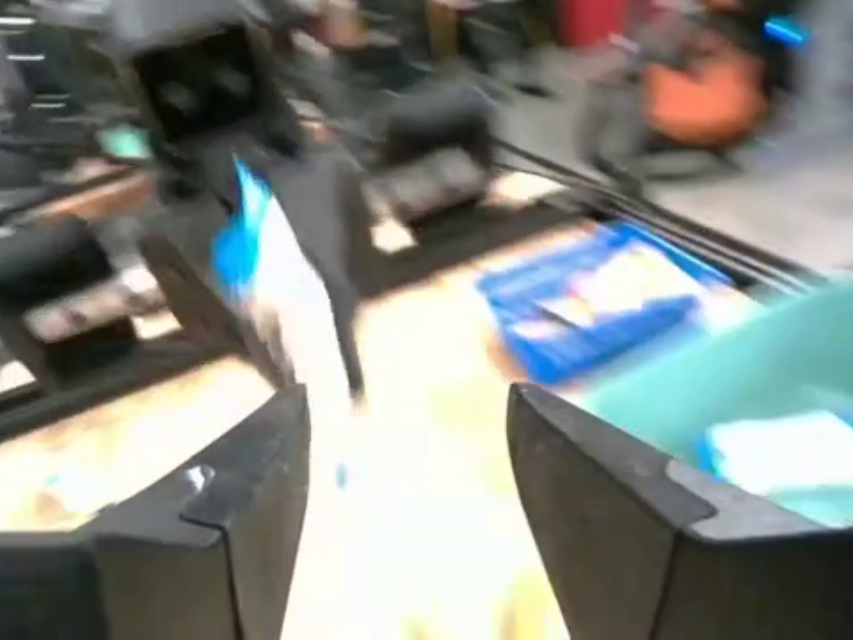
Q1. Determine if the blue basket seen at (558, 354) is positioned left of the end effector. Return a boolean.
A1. False

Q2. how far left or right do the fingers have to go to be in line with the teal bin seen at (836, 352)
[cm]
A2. 26.7 centimeters to the right.

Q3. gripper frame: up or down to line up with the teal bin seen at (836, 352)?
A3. Down.

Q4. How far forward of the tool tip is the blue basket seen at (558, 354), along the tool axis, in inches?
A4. Approximately 11.1 inches.

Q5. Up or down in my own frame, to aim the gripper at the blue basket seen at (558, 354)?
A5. Down.

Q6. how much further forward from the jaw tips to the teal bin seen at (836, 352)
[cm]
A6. Approximately 21.6 centimeters.

